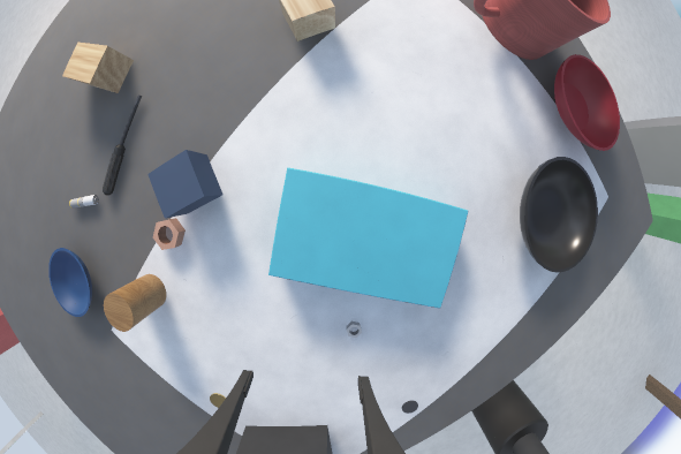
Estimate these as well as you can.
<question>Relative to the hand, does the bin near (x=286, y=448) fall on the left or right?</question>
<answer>left</answer>
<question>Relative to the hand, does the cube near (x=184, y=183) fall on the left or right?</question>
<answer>left</answer>
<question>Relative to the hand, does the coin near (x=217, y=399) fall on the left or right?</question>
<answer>left</answer>
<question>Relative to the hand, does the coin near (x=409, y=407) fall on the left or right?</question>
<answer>right</answer>
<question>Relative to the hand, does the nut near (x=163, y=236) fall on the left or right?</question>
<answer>left</answer>
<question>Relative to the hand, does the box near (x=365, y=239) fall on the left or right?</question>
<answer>right</answer>
